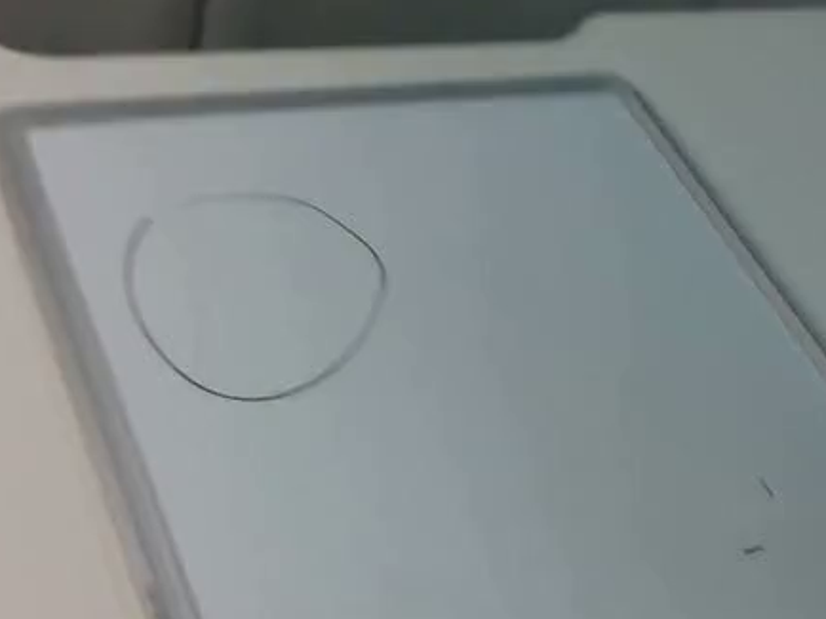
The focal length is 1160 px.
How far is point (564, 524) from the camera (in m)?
0.515
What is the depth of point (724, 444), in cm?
57.3
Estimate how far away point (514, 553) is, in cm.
49.9
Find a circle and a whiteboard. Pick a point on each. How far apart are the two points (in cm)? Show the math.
Circle: pixel (254, 290), depth ≈ 54.0 cm
Whiteboard: pixel (486, 450), depth ≈ 52.6 cm
Offset in the image plane ≈ 13.0 cm
Depth offset = 54.0 - 52.6 = 1.4 cm
Straight-line distance = √(offset in the image plane² + depth offset²) = √(13.0² + 1.4²) = 13.1 cm
